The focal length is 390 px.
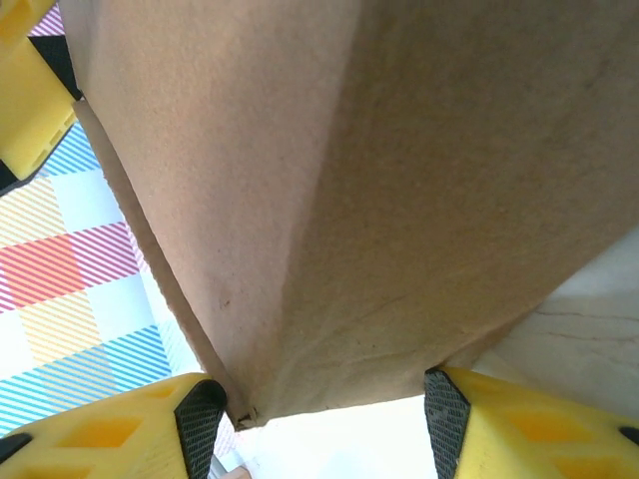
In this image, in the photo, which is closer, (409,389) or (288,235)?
(288,235)

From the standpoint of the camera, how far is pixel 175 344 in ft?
1.56

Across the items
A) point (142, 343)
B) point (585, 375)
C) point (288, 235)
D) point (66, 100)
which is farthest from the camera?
point (142, 343)

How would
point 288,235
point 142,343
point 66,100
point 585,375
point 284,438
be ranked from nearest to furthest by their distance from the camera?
point 288,235, point 585,375, point 66,100, point 284,438, point 142,343

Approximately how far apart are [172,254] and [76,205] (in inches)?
23.04

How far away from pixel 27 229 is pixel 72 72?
1.634ft

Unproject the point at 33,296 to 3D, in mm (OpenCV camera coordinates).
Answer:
(-398, 79, 549)

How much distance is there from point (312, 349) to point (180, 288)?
2.06 inches

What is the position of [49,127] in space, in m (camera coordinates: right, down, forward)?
(-0.112, -0.048, 0.165)

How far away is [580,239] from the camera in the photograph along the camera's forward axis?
6.4 cm

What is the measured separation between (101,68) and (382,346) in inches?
4.26

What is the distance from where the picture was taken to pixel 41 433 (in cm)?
6.2

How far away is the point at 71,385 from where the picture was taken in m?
0.56

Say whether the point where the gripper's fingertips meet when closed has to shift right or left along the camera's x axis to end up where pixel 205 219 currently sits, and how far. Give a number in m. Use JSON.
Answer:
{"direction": "left", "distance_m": 0.022}

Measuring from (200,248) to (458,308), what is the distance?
0.05 meters

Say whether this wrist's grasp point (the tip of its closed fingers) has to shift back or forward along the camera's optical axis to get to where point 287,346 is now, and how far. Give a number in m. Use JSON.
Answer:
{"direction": "back", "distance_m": 0.027}

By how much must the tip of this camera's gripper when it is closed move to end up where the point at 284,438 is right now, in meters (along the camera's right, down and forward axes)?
(-0.019, 0.080, 0.135)

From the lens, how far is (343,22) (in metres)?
0.03

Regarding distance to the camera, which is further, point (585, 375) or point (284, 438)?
point (284, 438)

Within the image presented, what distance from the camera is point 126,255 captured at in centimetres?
61.9

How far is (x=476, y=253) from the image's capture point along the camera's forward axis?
0.201 feet

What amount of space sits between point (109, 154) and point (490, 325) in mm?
127

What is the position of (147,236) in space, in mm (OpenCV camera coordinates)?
(-50, -1, 116)

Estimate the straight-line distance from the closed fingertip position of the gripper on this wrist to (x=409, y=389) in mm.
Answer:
22

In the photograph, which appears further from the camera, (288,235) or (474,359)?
(474,359)

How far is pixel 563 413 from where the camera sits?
2.61 inches

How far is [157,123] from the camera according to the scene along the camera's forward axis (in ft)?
0.27
